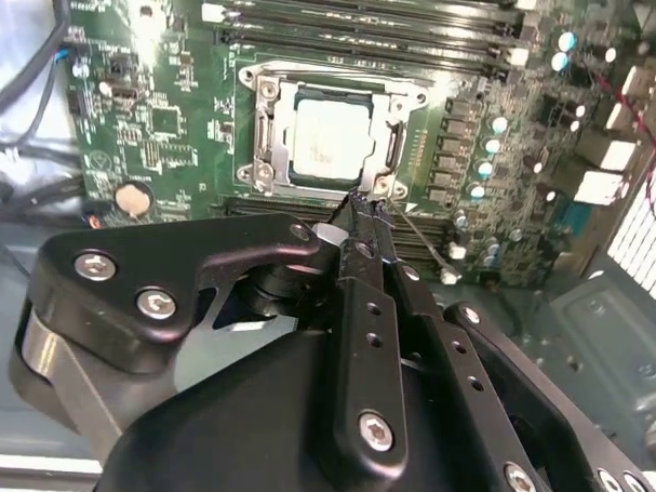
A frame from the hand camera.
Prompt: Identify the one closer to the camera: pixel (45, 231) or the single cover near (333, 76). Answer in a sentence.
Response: Of pixel (45, 231) and the single cover near (333, 76), the camera is closer to the single cover near (333, 76).

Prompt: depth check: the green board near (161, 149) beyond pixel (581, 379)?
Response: yes

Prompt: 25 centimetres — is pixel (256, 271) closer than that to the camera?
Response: yes

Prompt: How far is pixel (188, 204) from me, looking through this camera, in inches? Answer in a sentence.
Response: In this image, the depth of pixel (188, 204) is roughly 10.4 inches.

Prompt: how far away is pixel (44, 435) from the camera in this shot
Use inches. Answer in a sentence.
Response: Pixel (44, 435) lies at roughly 6.4 inches from the camera.

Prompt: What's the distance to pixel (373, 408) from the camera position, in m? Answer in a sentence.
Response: From where the picture was taken, pixel (373, 408) is about 0.066 metres away.

